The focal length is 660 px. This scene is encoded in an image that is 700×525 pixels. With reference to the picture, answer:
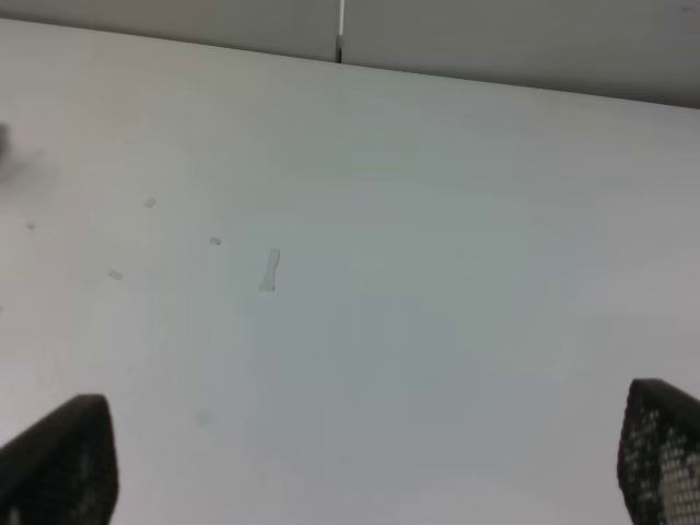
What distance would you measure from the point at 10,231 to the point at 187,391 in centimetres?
19.7

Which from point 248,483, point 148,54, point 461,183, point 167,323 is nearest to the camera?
point 248,483

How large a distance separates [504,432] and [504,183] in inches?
9.48

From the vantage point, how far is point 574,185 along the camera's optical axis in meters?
0.58

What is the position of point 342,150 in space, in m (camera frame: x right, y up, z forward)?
(-0.009, 0.100, 0.585)

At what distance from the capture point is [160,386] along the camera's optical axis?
1.337 ft

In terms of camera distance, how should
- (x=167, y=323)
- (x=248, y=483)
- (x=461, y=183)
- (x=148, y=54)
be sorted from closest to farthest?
(x=248, y=483)
(x=167, y=323)
(x=461, y=183)
(x=148, y=54)

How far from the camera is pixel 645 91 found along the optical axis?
72.3 cm

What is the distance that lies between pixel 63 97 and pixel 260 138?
0.19 meters

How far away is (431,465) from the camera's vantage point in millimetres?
389

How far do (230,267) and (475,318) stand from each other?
17.8cm

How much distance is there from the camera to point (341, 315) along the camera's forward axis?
0.46m

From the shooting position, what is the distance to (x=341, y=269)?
0.49 m

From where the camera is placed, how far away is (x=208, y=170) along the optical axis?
1.807ft

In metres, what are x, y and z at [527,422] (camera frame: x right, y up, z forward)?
(0.108, -0.098, 0.412)

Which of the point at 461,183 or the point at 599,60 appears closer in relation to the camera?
the point at 461,183

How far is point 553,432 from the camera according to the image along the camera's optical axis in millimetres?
408

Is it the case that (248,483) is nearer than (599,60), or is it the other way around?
(248,483)

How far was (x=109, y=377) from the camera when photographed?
0.41m

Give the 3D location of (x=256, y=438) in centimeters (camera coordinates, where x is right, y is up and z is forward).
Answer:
(-5.7, -10.3, 39.5)

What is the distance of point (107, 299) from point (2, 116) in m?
0.24

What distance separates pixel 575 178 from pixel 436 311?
0.676 ft

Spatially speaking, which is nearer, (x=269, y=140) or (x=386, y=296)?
(x=386, y=296)
